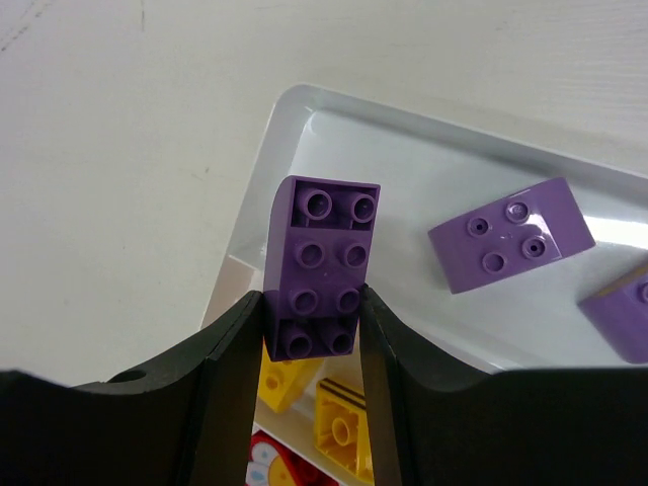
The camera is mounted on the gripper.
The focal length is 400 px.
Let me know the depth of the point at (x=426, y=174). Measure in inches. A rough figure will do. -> around 9 inches
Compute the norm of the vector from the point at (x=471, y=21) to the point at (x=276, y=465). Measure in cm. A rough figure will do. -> around 26 centimetres
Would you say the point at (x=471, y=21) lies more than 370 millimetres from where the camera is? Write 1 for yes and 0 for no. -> 0
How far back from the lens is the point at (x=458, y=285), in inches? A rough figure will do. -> around 7 inches
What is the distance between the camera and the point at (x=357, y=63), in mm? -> around 234 millimetres
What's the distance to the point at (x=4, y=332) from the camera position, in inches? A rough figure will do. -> around 14 inches
